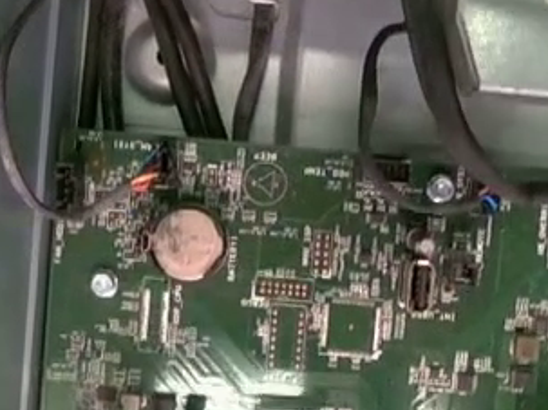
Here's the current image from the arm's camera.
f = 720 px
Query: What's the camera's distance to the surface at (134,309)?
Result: About 8.2 inches
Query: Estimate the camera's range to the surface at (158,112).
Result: About 8.8 inches
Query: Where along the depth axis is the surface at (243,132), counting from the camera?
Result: About 8.6 inches
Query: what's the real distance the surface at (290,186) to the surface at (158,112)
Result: About 1.9 inches
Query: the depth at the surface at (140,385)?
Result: About 8.3 inches
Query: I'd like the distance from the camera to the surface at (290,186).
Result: About 8.1 inches
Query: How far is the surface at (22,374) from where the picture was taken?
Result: About 8.0 inches
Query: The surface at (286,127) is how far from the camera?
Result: About 8.7 inches
